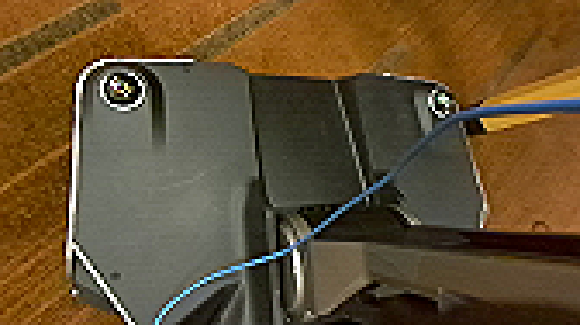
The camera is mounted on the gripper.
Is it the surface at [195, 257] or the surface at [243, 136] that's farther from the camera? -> The surface at [243, 136]
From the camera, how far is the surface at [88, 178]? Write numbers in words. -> Thirty-seven centimetres
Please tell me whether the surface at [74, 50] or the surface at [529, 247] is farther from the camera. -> The surface at [74, 50]
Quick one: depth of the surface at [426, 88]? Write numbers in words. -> Sixty centimetres
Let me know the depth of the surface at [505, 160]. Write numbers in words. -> One hundred six centimetres
